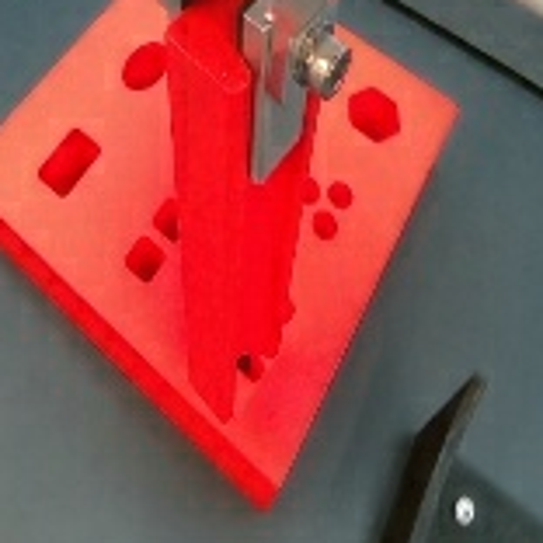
the spot at (457, 71) depth (inches): 17.9
depth diff the spot at (412, 245) - the spot at (64, 134) (inches): 2.6
viewer distance to the spot at (106, 311) (inches): 11.1
distance camera to the spot at (443, 363) (inches): 14.0
camera-to-spot at (95, 193) distance (inches): 12.1
distance between the spot at (64, 134) and the spot at (412, 245) (inches): 9.4
sensor-to-spot at (74, 440) distance (inches): 12.0
